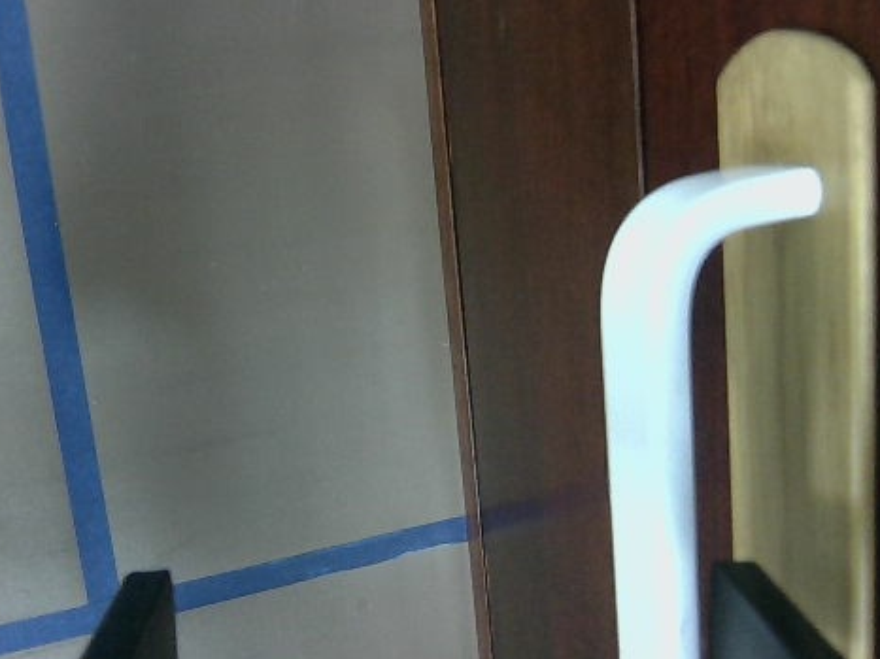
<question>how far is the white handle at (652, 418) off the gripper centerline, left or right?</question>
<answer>30 millimetres right.</answer>
